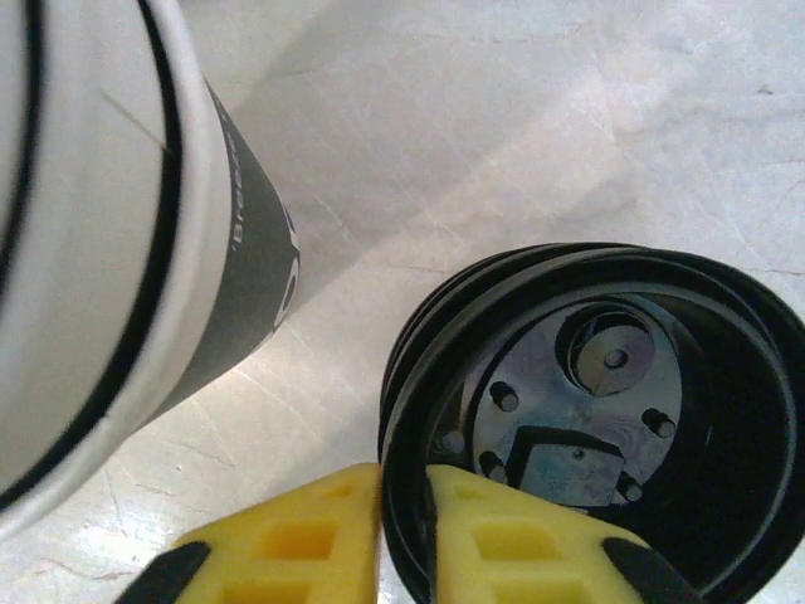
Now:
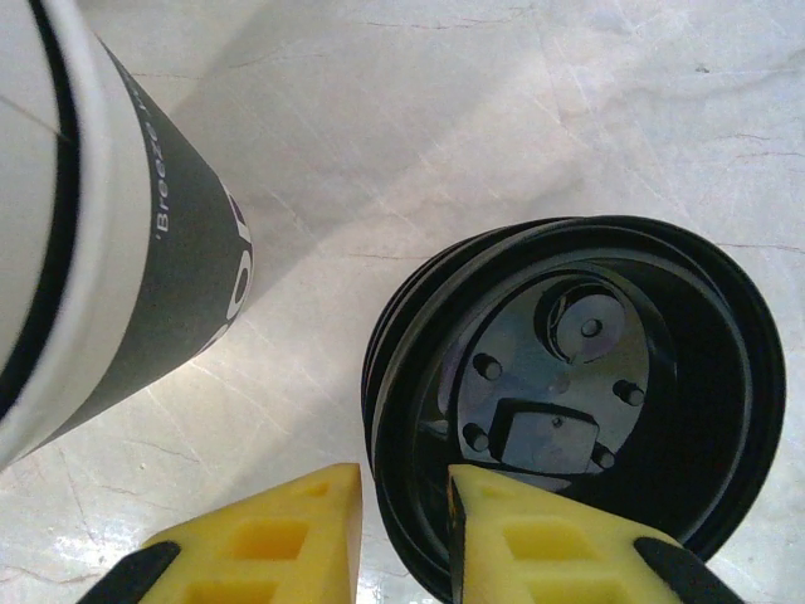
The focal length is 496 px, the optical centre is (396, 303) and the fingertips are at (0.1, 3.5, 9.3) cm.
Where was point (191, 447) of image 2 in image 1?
[228, 451]
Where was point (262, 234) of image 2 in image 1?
[308, 241]
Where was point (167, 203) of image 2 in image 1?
[242, 214]
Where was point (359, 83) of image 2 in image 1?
[412, 95]
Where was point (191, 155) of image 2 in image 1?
[255, 165]
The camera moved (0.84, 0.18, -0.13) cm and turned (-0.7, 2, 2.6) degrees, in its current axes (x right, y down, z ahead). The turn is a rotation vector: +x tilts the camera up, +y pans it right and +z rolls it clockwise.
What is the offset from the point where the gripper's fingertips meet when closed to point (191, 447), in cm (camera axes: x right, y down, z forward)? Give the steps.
In image 1: (228, 451)
Lens distortion: small
With the camera's turn undone = (228, 451) rotated by (0.7, -2, -2.6) degrees = (216, 454)
Parallax in x = 216 − 191 = 25 px
Pixels from centre = 216 − 396 = -180 px
Depth = (focal length × move right − pixels from centre × move ahead) ÷ parallax = (496 × 0.84 − (-180) × (-0.13)) ÷ 25 = (416.64 − 23.4) ÷ 25 = 393.24 ÷ 25 = 15.7 cm
Right of the camera = (x − centre x) × depth ÷ focal length = (191 − 396) × 15.7 ÷ 496 = -6.5 cm
Down from the camera = (y − centre y) × depth ÷ focal length = (447 − 303) × 15.7 ÷ 496 = 4.6 cm
From the fingertips = (right, down, depth) − fingertips = (-6.5, 4.6, 15.7) − (0.1, 3.5, 9.3) = (-6.6, 1.1, 6.4) cm
Would the fingertips close on that exact spot? no
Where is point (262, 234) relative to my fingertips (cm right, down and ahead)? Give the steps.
In image 1: (308, 241)
Lens distortion: small
With the camera's turn undone = (308, 241) rotated by (0.7, -2, -2.6) degrees = (287, 239)
Parallax in x = 287 − 262 = 25 px
Pixels from centre = 287 − 396 = -109 px
Depth = (focal length × move right − pixels from centre × move ahead) ÷ parallax = (496 × 0.84 − (-109) × (-0.13)) ÷ 25 = (416.64 − 14.17) ÷ 25 = 402.47 ÷ 25 = 16.1 cm
Right of the camera = (x − centre x) × depth ÷ focal length = (262 − 396) × 16.1 ÷ 496 = -4.3 cm
Down from the camera = (y − centre y) × depth ÷ focal length = (234 − 303) × 16.1 ÷ 496 = -2.2 cm
From the fingertips = (right, down, depth) − fingertips = (-4.3, -2.2, 16.1) − (0.1, 3.5, 9.3) = (-4.4, -5.7, 6.8) cm
Would the fingertips close on that exact spot? no
